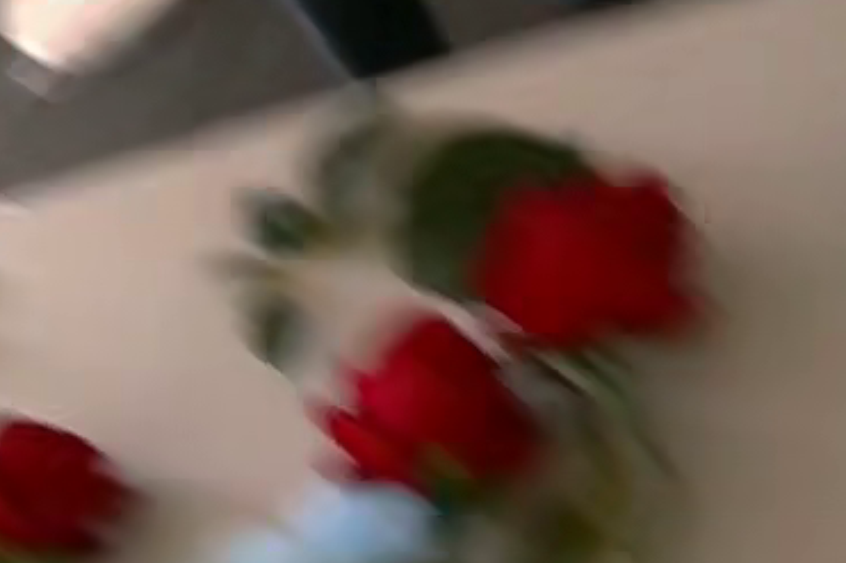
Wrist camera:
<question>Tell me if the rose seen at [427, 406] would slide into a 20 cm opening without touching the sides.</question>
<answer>yes</answer>
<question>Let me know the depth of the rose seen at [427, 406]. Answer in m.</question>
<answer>0.328</answer>
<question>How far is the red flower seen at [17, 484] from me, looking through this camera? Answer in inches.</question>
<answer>15.8</answer>
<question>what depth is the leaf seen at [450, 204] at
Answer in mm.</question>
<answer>407</answer>
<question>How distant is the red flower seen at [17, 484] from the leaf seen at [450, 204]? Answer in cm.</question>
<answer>23.3</answer>
